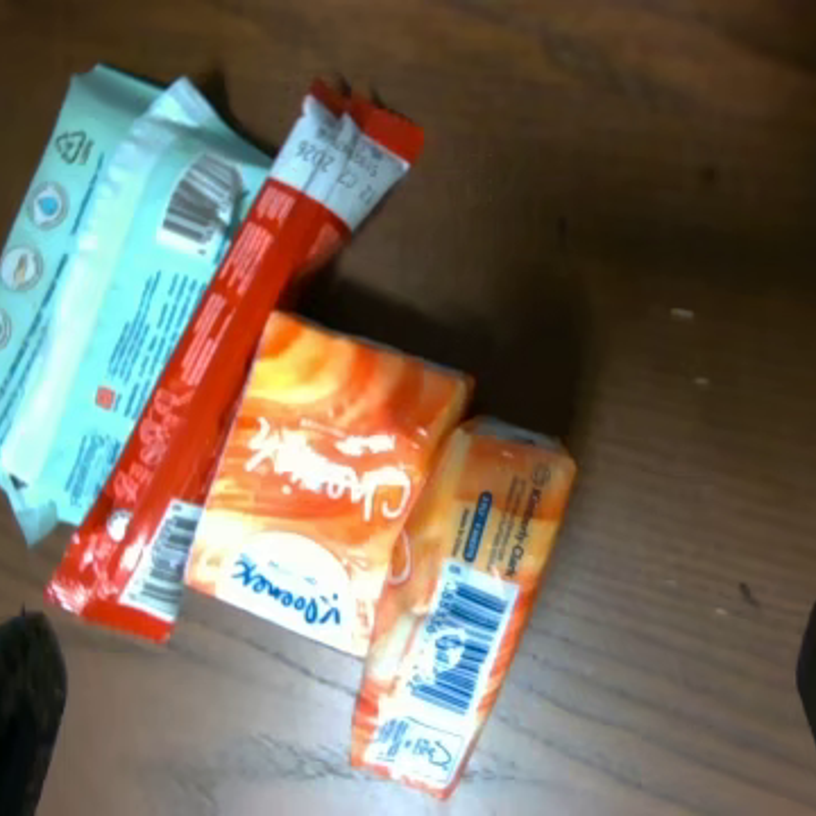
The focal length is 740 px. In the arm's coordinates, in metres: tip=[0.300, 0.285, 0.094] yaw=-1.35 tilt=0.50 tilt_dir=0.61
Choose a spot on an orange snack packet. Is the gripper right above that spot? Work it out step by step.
Orange snack packet: pixel (477, 542)
Where the gripper would land: (471, 589)
Offset right in the image ≈ 0.001 m
Offset up in the image ≈ 0.009 m
Image right, in the arm's axes = (cos(yaw), sin(yaw)) = (cos(-1.35), sin(-1.35)) = (0.219, -0.976)
Image up, in the arm's axes = (-sin(yaw), cos(yaw)) = (0.976, 0.219)
Move = offset right · image right + offset up · image up = 0.001 · (0.219, -0.976) + 0.009 · (0.976, 0.219) = (0.009, 0.001) m
Goal = tip + move = (0.300, 0.285) + (0.009, 0.001) = (0.309, 0.286) m
Length of the move = √(0.009² + 0.001²) = 0.009 m
Lined up (within 0.02 m)? 0.009 < 0.02, so yes
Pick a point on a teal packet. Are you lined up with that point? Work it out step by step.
Teal packet: pixel (148, 177)
Where the gripper would land: (471, 589)
Offset right in the image ≈ -0.089 m
Offset up in the image ≈ 0.097 m
Image right, in the arm's axes = (cos(yaw), sin(yaw)) = (cos(-1.35), sin(-1.35)) = (0.219, -0.976)
Image up, in the arm's axes = (-sin(yaw), cos(yaw)) = (0.976, 0.219)
Move = offset right · image right + offset up · image up = -0.089 · (0.219, -0.976) + 0.097 · (0.976, 0.219) = (0.075, 0.108) m
Goal = tip + move = (0.300, 0.285) + (0.075, 0.108) = (0.375, 0.393) m
Length of the move = √(0.075² + 0.108²) = 0.131 m
Lined up (within 0.02 m)? 0.131 ≥ 0.02, so no
